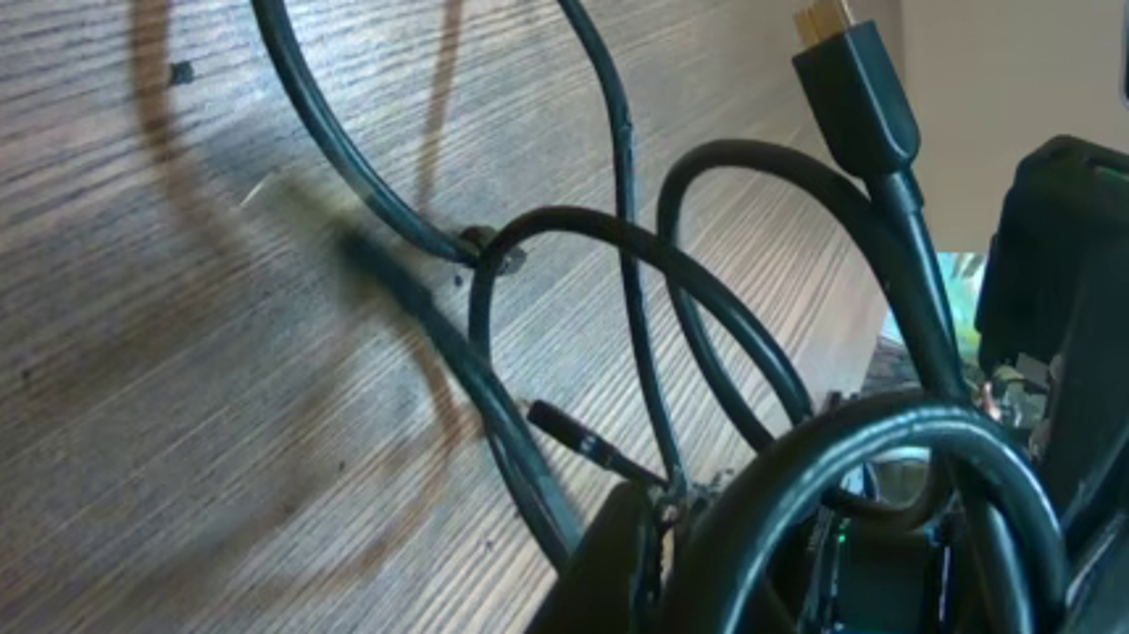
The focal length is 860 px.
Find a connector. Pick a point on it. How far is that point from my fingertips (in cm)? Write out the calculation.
Where the fingertips would meet: pixel (664, 525), depth ≈ 9.5 cm
Connector: pixel (848, 77), depth ≈ 11.2 cm
Ahead = object depth − fingertip depth = 11.2 − 9.5 = 1.7 cm
Right of the fingertips ≈ 2.4 cm
Down from the fingertips ≈ -5.3 cm
Distance = √(ahead² + right² + down²) = √(1.7² + 2.4² + (-5.3)²) = 6.1 cm
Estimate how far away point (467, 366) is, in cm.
22.7
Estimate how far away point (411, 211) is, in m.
0.21
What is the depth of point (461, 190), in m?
0.23
